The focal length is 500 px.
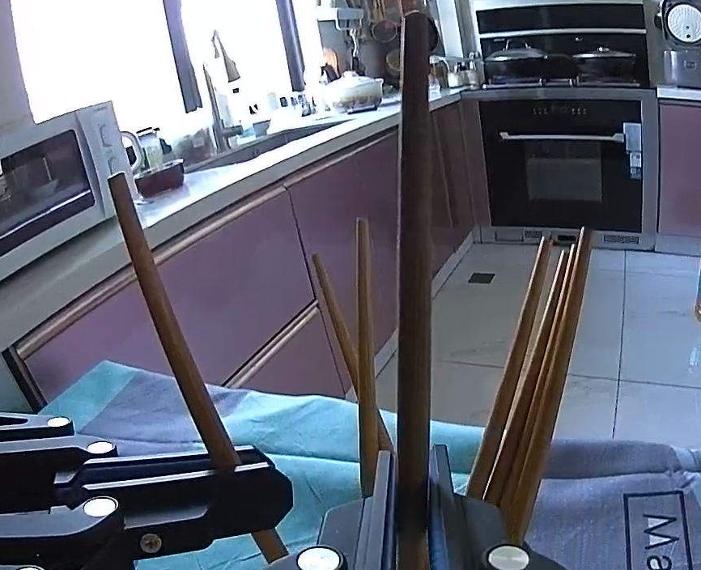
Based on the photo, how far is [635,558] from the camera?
0.680 ft

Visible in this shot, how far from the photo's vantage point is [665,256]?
1.962 metres

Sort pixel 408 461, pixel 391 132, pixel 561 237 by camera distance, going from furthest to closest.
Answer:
pixel 561 237 > pixel 391 132 > pixel 408 461

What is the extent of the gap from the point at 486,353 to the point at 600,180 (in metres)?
1.045

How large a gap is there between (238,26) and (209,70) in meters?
0.578

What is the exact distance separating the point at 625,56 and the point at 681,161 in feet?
1.848

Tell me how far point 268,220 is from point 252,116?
791 millimetres

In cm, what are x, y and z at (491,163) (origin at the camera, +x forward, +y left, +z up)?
(221.8, -64.6, 57.8)

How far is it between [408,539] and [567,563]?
0.609 feet

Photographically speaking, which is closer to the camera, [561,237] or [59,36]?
[59,36]

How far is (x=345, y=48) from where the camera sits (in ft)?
7.204

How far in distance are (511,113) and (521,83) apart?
17.5cm

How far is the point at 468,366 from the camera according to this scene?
1579 mm

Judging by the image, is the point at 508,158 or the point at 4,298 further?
the point at 508,158

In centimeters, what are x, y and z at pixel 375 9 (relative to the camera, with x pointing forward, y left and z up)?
(236.5, -9.2, 147.8)

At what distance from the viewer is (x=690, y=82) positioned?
1663 millimetres

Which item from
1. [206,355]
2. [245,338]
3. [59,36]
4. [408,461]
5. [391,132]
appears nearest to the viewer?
[408,461]

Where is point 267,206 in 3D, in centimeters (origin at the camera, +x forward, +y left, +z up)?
(107.3, 18.2, 17.2)

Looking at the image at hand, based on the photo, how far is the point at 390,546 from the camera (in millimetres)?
79

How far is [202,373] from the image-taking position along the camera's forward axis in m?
0.923

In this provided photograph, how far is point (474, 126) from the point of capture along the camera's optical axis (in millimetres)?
2178

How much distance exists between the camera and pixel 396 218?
5.446 feet

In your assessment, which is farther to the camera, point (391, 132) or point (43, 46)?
point (391, 132)
